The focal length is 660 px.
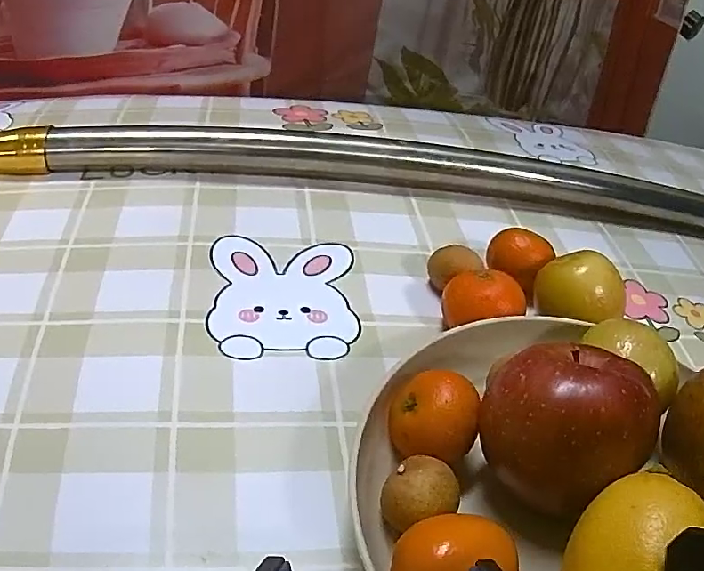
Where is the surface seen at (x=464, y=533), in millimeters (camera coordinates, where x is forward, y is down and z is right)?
(181, 71, 32)

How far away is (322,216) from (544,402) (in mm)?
209

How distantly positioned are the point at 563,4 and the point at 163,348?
25.45 inches

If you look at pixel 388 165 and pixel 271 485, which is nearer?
pixel 271 485

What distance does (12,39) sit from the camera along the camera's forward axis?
603 millimetres

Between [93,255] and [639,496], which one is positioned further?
[93,255]

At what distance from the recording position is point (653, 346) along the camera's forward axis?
0.258 meters

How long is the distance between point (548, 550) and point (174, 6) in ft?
2.052

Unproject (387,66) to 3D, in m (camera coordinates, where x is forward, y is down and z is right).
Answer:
(0.732, -0.253, 0.038)

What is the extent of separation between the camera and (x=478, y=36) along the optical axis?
2.368ft

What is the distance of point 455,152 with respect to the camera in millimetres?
415

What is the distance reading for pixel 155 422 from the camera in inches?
9.68

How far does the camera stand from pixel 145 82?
2.220 ft

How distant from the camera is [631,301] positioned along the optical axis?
364 mm

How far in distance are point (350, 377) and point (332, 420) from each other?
2.6 centimetres

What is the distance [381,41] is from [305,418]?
0.560 metres

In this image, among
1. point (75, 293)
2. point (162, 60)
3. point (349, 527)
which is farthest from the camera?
point (162, 60)

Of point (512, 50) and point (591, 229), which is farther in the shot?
point (512, 50)

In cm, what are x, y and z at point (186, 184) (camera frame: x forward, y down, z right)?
(39.0, -6.3, -9.9)

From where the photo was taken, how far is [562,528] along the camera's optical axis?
0.223 m

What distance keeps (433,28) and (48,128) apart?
1.540 feet

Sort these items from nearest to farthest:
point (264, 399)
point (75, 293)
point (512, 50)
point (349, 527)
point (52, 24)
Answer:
1. point (349, 527)
2. point (264, 399)
3. point (75, 293)
4. point (52, 24)
5. point (512, 50)

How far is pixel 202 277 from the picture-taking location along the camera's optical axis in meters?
0.321
